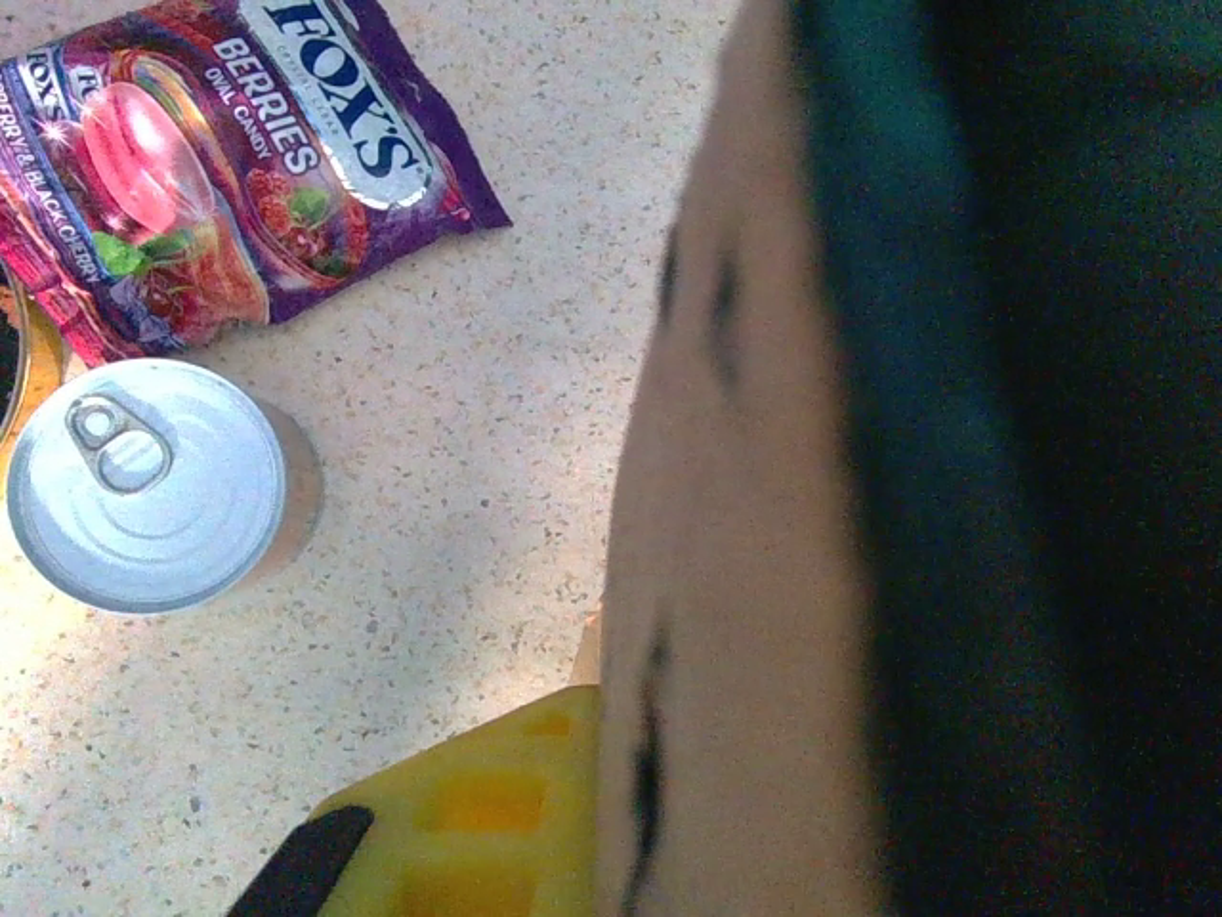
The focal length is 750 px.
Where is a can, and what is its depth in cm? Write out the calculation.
Position in the image: (163, 488)
Edge pixels: (165, 360), (165, 612)
Size in the image = 612 - 360 = 252 px
True size ≈ 7.4 cm
Depth = focal length · true size / size in the image = 750 · 7.4 / 252 = 22.0 cm
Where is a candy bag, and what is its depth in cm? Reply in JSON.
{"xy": [218, 161], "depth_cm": 25.6}
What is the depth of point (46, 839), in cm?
25.5
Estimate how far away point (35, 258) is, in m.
0.250
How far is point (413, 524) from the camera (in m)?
0.288
